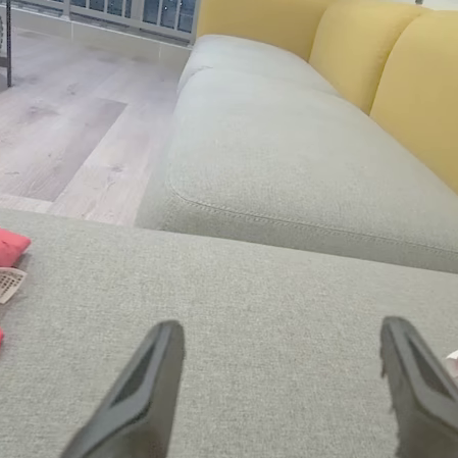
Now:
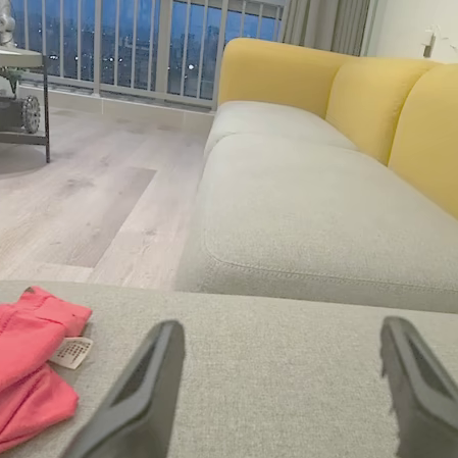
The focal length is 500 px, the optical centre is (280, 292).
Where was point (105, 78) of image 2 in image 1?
[76, 0]
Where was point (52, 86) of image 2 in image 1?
[17, 3]
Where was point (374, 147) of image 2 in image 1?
[357, 94]
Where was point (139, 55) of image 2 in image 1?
out of view
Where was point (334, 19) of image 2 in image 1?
out of view
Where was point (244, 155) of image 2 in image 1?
[219, 90]
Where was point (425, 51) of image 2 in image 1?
out of view
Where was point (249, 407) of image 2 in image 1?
[199, 355]
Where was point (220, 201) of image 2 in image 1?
[189, 136]
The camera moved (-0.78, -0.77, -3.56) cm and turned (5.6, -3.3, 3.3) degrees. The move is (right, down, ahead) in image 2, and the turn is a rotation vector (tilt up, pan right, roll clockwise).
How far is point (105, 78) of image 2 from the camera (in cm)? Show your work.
In image 1: (76, 0)
Lens distortion: too large to triangulate
Depth ~ 374.1 cm
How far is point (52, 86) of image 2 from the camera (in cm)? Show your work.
In image 1: (17, 3)
Lens distortion: too large to triangulate
Depth ~ 369.7 cm
